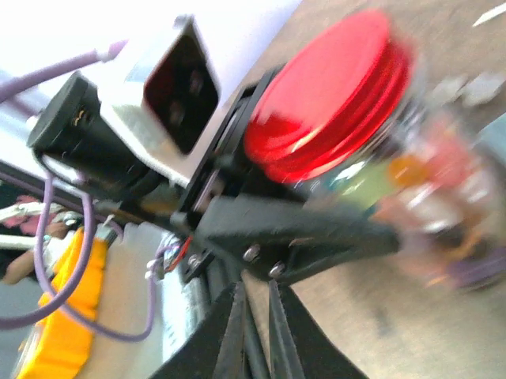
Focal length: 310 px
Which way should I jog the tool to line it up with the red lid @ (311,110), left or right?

Right.

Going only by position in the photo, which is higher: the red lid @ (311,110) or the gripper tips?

The red lid @ (311,110).

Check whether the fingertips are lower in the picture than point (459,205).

Yes.

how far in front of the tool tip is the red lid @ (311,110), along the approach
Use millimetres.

32 mm.

